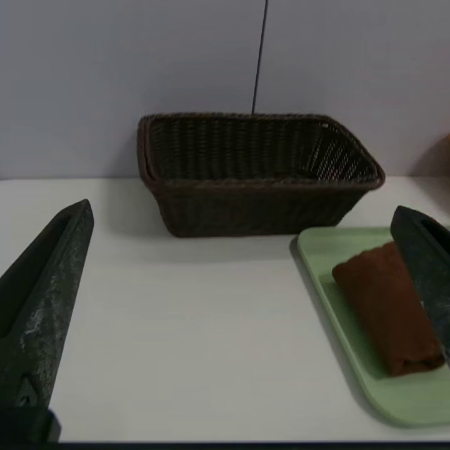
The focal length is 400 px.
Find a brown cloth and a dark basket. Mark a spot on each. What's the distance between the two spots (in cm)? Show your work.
Brown cloth: at (373, 277), depth ~ 40.0 cm
Dark basket: at (312, 170), depth ~ 63.2 cm
Gap in the image plane ~ 13.8 cm
Depth gap = 63.2 - 40.0 = 23.2 cm
Straight-line distance = sqrt(gap in the image plane**2 + depth gap**2) = sqrt(13.8**2 + 23.2**2) = 27.0 cm
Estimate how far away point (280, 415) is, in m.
0.337
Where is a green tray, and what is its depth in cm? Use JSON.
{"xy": [417, 397], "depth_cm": 35.5}
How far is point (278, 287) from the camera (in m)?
0.459
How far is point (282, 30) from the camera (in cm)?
53.5
